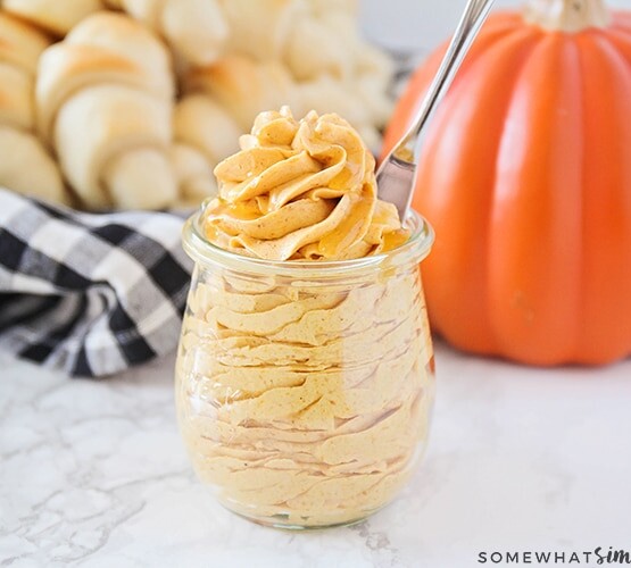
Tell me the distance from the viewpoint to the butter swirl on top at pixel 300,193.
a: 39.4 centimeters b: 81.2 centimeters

a: 39.4 centimeters

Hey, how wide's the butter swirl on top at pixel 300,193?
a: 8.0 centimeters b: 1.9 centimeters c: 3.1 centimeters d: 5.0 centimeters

d: 5.0 centimeters

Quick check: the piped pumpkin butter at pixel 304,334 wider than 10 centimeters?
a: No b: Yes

a: No

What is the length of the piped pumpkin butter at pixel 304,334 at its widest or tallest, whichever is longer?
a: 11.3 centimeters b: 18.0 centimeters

a: 11.3 centimeters

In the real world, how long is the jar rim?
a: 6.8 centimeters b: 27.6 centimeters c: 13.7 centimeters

a: 6.8 centimeters

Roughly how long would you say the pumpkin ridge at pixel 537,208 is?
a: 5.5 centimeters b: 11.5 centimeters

b: 11.5 centimeters

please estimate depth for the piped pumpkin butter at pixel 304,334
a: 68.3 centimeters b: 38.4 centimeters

b: 38.4 centimeters

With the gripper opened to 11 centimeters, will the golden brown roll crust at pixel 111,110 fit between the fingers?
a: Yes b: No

a: Yes

